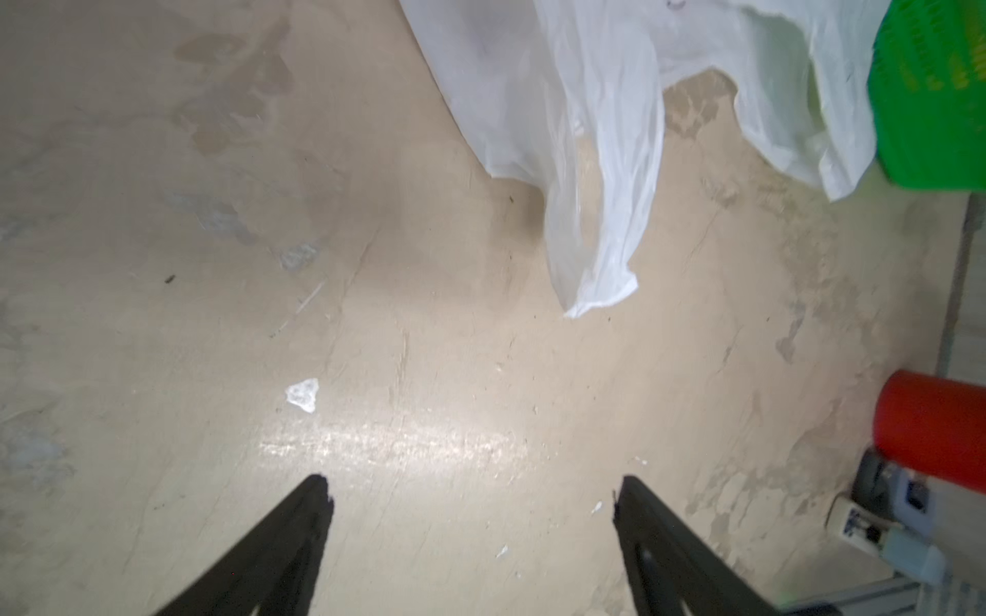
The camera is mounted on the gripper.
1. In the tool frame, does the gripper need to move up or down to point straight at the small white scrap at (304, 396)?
Down.
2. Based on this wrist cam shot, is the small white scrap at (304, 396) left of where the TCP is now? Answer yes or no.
Yes
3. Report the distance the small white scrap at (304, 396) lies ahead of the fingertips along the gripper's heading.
Approx. 8.3 centimetres.
